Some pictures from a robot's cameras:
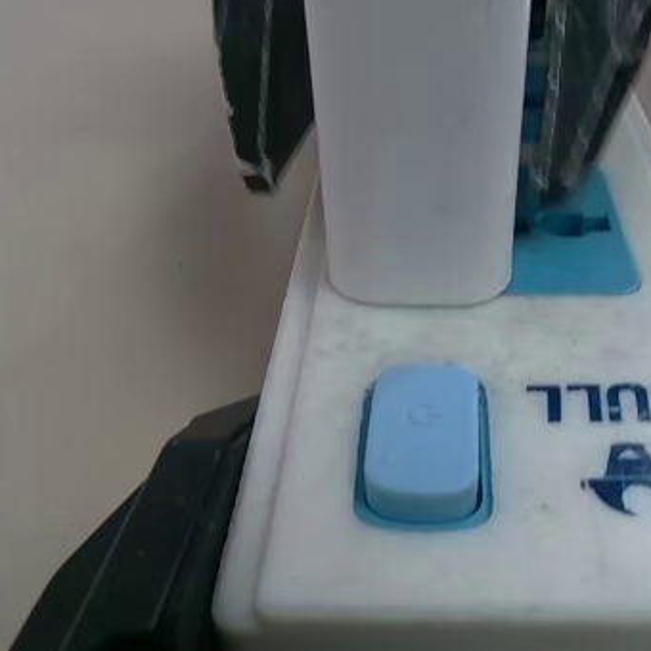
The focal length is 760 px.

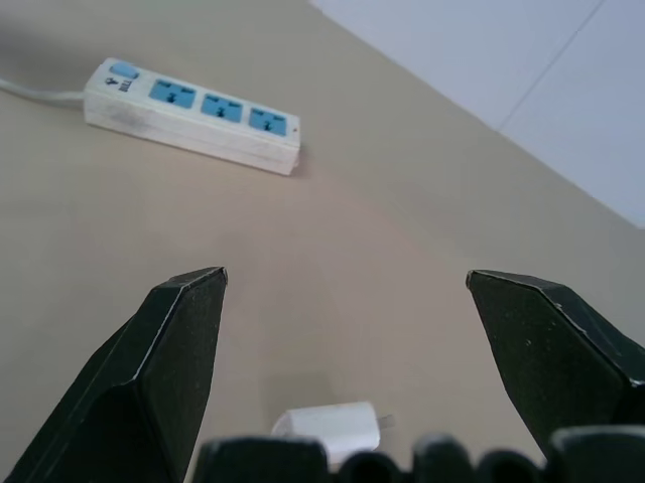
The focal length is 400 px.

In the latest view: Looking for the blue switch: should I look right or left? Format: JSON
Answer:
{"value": "left"}
